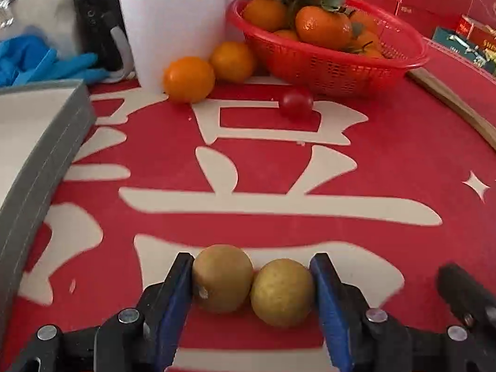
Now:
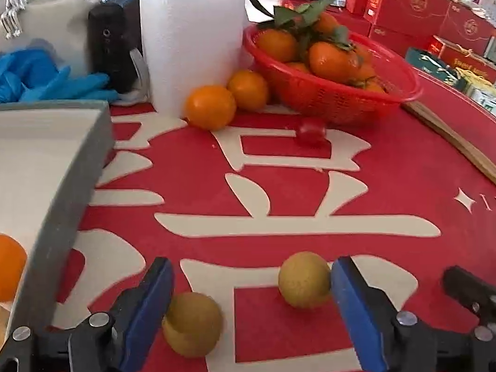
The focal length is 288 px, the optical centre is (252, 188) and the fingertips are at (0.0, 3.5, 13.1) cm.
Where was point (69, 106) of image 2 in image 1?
[49, 87]
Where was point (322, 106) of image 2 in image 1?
[311, 75]
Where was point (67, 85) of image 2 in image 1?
[56, 67]
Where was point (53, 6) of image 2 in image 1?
out of view
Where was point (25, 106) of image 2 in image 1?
[13, 90]
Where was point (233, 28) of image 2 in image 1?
out of view
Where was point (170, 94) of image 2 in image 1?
[152, 68]
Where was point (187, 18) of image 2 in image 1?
out of view
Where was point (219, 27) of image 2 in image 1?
out of view
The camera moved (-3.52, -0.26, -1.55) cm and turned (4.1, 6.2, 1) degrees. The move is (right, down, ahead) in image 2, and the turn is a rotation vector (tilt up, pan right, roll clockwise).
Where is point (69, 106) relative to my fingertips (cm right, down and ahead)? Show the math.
In image 1: (49, 87)
Lens distortion: too large to triangulate
Depth: about 16.3 cm
Right of the camera: about -12.5 cm
Down from the camera: about -5.6 cm
Offset = (right, down, depth) - fingertips = (-12.5, -5.6, 16.3) - (0.0, 3.5, 13.1) = (-12.5, -9.1, 3.2) cm
Between the fingers? no
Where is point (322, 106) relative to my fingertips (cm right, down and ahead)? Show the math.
In image 1: (311, 75)
Lens distortion: small
Without the rotation = (311, 75) rotated by (-4.1, -6.2, -1) degrees = (276, 99)
Disparity in x = 276 - 322 = -46 px
Pixels from centre = 276 - 252 = 24 px
Depth = (focal length * move right - pixels from centre * move ahead) / disparity = (288 * (-3.52) - 24 * (-1.55)) / (-46) = (-1013.76 - (-37.2)) / (-46) = -976.56 / (-46) = 21.2 cm
Right of the camera: about 5.5 cm
Down from the camera: about -6.3 cm
Offset = (right, down, depth) - fingertips = (5.5, -6.3, 21.2) - (0.0, 3.5, 13.1) = (5.5, -9.8, 8.1) cm
Between the fingers? no
